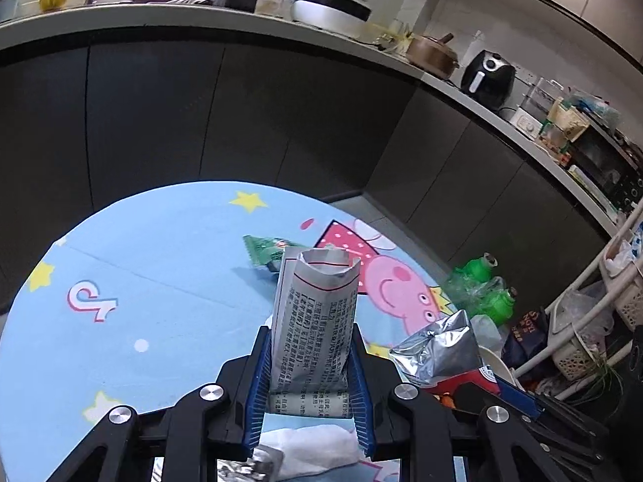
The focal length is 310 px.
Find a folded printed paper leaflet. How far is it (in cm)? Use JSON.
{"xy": [315, 317], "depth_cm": 9.6}
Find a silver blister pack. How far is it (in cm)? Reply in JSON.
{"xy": [245, 481], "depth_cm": 17.6}
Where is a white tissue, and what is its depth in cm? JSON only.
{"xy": [312, 443], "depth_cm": 21.1}
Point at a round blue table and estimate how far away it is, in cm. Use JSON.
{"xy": [158, 287], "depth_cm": 28.2}
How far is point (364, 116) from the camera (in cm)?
118.3
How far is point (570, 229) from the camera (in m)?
0.943
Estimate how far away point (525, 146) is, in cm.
97.8
